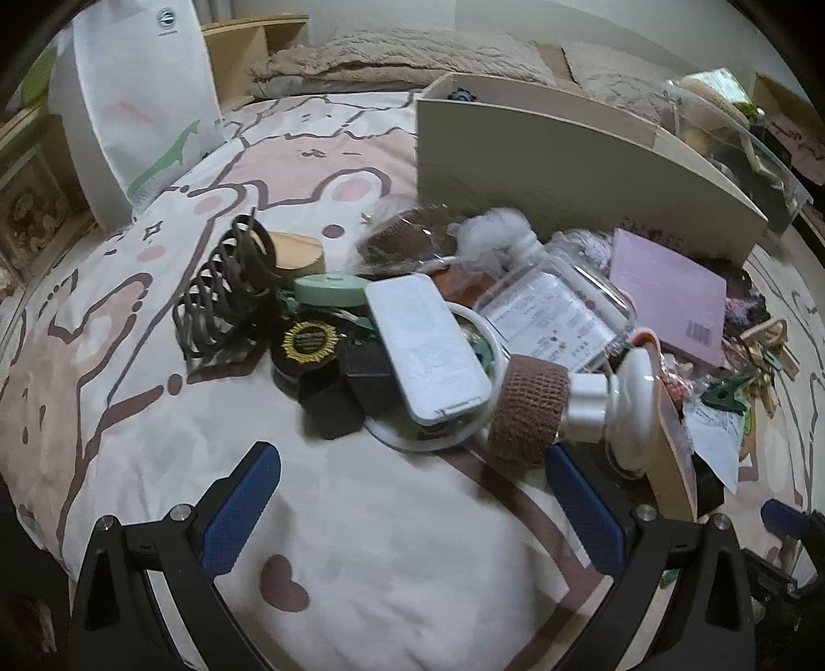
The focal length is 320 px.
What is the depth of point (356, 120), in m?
0.443
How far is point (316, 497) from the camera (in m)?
0.133
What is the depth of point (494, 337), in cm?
15.7
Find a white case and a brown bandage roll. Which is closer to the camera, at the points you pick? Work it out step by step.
White case: pixel (442, 381), depth ~ 13.8 cm
Brown bandage roll: pixel (531, 404), depth ~ 10.8 cm
Depths: 10.8 < 13.8
Closer to the camera: brown bandage roll
